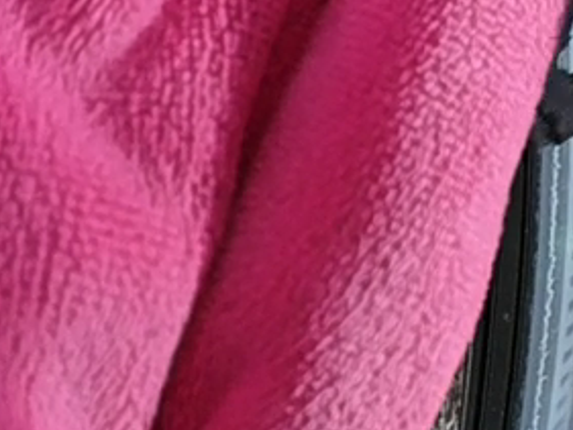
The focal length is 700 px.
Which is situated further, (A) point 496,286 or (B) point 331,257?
(A) point 496,286

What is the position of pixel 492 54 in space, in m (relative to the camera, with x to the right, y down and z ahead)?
(0.022, -0.017, 0.070)

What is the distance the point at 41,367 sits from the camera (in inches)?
2.54

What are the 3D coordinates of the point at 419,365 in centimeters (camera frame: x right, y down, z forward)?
(1.5, 1.6, 7.5)

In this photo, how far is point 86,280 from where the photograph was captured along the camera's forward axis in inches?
2.61

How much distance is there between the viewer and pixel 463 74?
7.0 centimetres

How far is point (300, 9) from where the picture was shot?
3.20 inches

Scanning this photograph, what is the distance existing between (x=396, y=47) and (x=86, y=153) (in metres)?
0.033

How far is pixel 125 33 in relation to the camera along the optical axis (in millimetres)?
70

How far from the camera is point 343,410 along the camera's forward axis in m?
0.071

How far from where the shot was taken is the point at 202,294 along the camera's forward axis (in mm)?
79

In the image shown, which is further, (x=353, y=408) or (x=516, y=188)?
(x=516, y=188)

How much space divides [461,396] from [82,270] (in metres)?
0.159

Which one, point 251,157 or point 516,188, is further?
point 516,188

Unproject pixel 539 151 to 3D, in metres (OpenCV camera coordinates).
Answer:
(0.090, -0.021, 0.238)

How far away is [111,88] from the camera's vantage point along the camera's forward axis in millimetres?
72

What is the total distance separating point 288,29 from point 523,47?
2.8 cm

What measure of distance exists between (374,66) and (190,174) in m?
0.023

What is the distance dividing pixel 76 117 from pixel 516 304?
0.651 ft

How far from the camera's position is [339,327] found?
71mm
